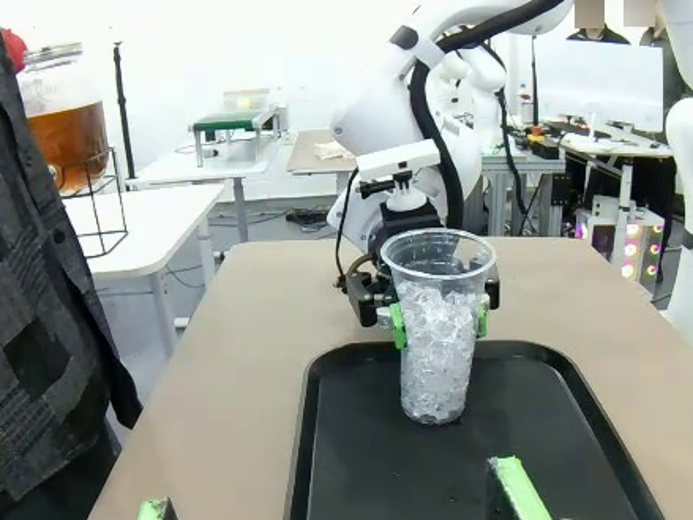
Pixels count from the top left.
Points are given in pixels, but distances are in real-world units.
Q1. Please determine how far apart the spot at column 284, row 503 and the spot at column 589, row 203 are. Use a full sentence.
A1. The 3D distance between the spot at column 284, row 503 and the spot at column 589, row 203 comes to 260.8 cm.

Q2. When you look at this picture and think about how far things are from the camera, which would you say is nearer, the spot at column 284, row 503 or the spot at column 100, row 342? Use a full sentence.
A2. In the comparison between the spot at column 284, row 503 and the spot at column 100, row 342, the closer to the camera is the spot at column 284, row 503.

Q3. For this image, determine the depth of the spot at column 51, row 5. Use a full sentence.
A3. The spot at column 51, row 5 lies at roughly 306.5 cm from the camera.

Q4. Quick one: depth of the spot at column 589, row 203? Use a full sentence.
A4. Along the camera's viewing axis, the spot at column 589, row 203 is 262.1 cm out.

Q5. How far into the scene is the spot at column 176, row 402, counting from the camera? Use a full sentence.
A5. The spot at column 176, row 402 has a depth from the camera of 50.8 cm.

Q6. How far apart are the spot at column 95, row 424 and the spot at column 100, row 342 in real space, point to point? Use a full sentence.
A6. The spot at column 100, row 342 lies at a distance from the spot at column 95, row 424 of about 9.5 cm.

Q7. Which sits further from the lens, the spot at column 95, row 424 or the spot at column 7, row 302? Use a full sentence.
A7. Comparing how far the spot at column 7, row 302 and the spot at column 95, row 424 are from the camera, the farther is the spot at column 95, row 424.

